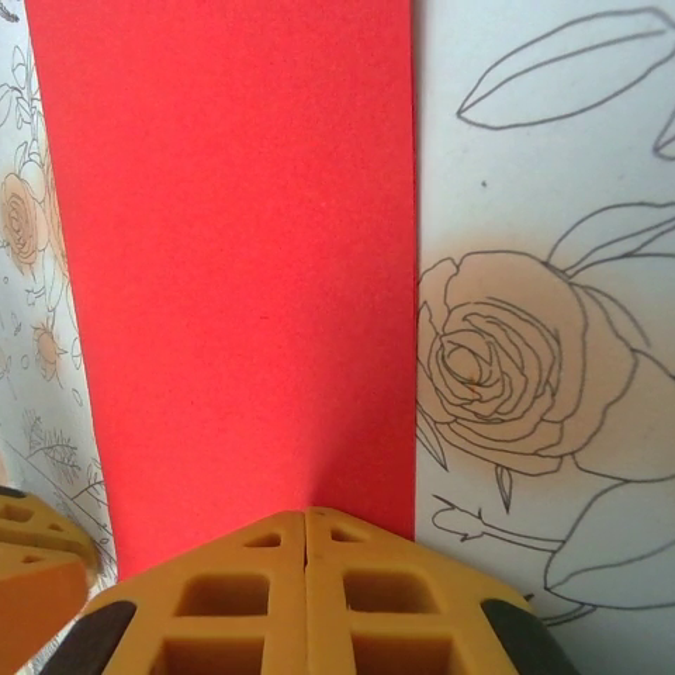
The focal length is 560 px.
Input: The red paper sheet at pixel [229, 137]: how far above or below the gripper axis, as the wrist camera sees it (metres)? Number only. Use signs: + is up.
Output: 0.062
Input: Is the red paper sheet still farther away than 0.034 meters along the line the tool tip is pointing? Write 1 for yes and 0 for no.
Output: 0
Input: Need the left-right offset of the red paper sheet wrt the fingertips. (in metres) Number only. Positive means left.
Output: 0.012
